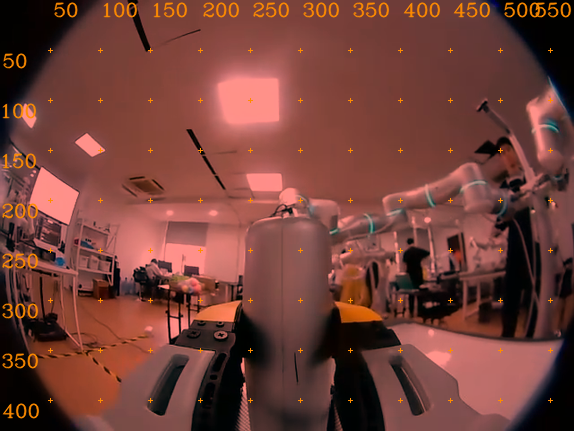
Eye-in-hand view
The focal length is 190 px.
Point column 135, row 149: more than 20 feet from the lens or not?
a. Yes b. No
b. No
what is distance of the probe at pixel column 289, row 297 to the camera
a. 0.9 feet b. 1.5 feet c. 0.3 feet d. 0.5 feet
c. 0.3 feet
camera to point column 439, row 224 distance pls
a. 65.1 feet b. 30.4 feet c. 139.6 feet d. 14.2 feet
d. 14.2 feet
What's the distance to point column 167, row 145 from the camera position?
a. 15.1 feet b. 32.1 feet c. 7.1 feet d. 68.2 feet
c. 7.1 feet
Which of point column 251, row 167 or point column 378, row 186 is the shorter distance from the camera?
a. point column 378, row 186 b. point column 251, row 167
b. point column 251, row 167
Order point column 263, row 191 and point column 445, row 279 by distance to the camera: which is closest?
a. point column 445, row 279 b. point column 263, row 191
a. point column 445, row 279
